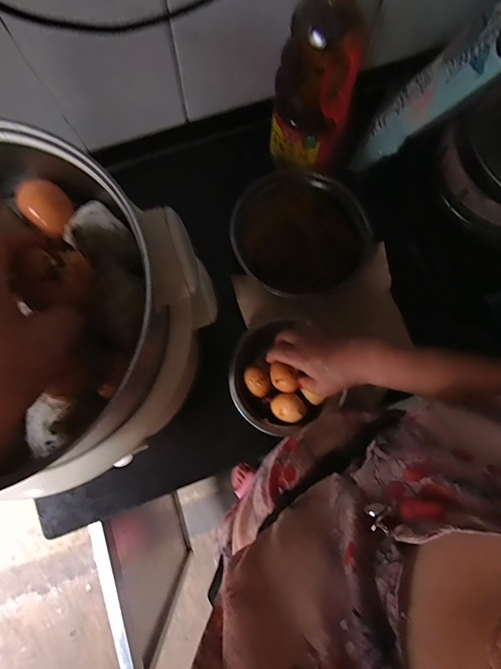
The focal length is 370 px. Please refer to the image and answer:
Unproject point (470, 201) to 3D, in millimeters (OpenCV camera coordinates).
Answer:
(340, -205, 572)

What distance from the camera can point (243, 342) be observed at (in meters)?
0.517

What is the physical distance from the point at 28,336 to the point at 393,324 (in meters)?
0.521

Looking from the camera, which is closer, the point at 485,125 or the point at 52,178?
the point at 52,178

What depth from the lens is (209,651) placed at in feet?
0.787

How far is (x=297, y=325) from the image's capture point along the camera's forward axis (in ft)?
1.657

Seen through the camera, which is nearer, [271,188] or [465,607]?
[465,607]

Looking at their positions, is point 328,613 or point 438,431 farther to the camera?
point 438,431

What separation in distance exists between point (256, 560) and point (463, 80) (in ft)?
1.880

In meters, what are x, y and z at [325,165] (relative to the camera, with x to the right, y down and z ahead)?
(0.115, -0.257, 0.569)

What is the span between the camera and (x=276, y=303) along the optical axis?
1.802ft

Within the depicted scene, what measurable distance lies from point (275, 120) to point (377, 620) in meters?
0.591

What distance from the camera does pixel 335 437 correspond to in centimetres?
40.0

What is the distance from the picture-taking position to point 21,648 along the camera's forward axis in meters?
1.154

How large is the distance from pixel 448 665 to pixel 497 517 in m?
0.081

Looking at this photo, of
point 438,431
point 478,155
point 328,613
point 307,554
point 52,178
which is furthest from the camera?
point 478,155

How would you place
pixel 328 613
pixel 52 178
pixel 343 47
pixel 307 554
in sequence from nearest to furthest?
pixel 328 613 → pixel 307 554 → pixel 52 178 → pixel 343 47

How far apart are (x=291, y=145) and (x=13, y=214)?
39.8 cm

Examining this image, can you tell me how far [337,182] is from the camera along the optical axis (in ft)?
1.884

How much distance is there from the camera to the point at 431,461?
266 millimetres

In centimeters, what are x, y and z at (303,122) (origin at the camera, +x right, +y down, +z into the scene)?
(7.5, -29.9, 52.7)

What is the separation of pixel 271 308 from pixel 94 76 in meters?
0.407

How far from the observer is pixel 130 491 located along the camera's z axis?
524 mm
